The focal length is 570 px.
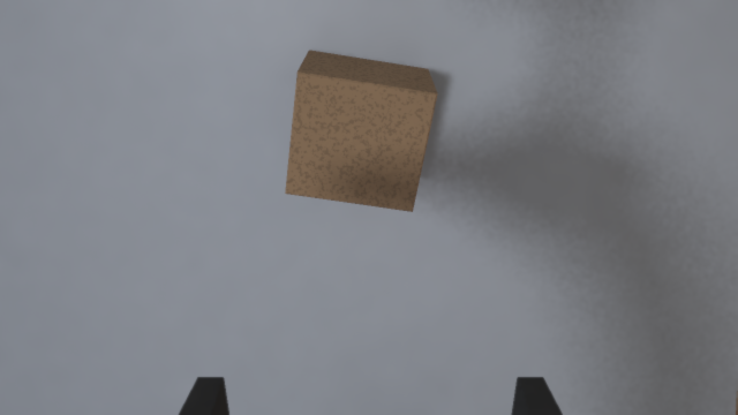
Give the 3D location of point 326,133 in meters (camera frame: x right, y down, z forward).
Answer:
(-0.019, -0.034, 0.261)

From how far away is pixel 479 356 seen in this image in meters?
0.384

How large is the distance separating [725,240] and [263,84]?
0.940 feet

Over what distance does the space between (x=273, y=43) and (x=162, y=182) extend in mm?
106

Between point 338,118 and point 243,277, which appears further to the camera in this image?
point 243,277

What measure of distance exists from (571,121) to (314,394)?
249mm

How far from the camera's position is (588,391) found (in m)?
0.396

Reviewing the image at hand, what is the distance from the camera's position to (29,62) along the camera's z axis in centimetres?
30.0

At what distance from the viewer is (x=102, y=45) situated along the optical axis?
29.6cm

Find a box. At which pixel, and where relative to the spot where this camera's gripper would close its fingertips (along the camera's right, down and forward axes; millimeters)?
(359, 130), offset (-5, -75, 140)

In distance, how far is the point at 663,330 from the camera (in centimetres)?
37.3

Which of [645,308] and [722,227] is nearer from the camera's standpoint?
[722,227]

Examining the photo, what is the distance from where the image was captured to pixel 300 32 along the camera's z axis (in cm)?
29.2

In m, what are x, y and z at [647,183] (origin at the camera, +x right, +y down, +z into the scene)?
(0.160, -0.014, 0.327)

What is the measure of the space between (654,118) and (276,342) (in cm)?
26.7

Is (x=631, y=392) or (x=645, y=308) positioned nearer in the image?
(x=645, y=308)

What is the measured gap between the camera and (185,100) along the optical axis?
1.011 ft

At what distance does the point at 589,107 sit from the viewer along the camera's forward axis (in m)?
0.308
